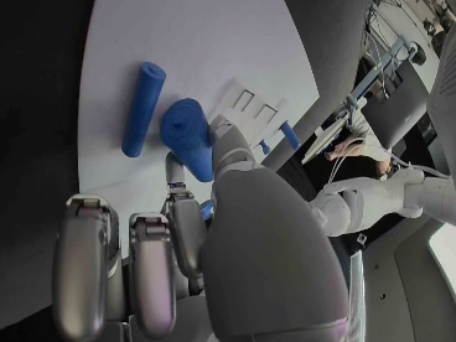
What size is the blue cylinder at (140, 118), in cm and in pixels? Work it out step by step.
Real size ≈ 5.0 cm
Edge pixels: (131, 157), (155, 64)
Size in the image = √((155 − 131)² + (157 − 64)²) = 96 px
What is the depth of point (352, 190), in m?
0.335
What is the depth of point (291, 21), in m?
0.109
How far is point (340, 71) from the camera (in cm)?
26.3
